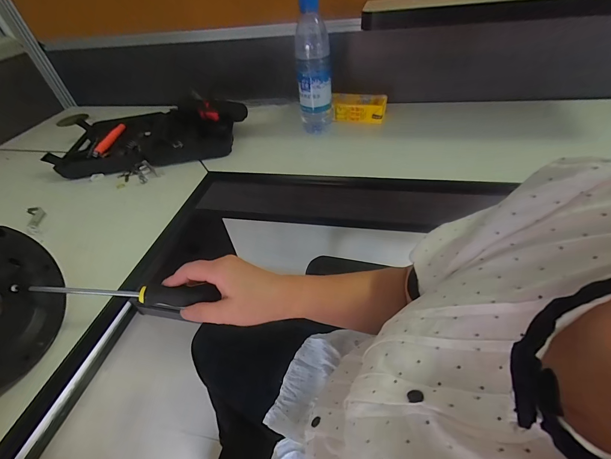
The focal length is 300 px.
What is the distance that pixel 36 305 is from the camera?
31.0cm

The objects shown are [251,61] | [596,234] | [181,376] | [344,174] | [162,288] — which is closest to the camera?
[596,234]

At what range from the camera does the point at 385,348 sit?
0.25m

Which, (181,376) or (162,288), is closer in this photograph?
(162,288)

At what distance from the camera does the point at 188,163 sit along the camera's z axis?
567mm

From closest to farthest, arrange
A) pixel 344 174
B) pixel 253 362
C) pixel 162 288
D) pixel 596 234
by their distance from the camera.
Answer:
1. pixel 596 234
2. pixel 162 288
3. pixel 344 174
4. pixel 253 362

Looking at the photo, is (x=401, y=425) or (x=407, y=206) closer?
(x=401, y=425)

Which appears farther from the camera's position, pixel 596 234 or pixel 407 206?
pixel 407 206

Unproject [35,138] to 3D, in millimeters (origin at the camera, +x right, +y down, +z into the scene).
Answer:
(-675, -227, 740)

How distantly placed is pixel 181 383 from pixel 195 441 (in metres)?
0.18

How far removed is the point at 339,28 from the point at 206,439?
44.01 inches

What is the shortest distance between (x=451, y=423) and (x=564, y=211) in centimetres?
16.6

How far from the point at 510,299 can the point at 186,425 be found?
1.01 metres

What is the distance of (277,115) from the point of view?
0.69 metres

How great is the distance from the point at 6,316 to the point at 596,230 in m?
0.49

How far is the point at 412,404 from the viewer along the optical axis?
0.20 meters

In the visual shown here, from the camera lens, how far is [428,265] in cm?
32.3

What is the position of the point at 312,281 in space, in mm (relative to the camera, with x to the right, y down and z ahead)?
(8, 59, 335)

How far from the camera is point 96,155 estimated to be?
0.58 meters

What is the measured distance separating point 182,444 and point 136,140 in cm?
84.7

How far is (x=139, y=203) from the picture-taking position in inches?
20.04

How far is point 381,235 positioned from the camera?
0.61 meters

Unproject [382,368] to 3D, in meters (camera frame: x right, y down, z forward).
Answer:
(0.061, 0.109, 0.234)
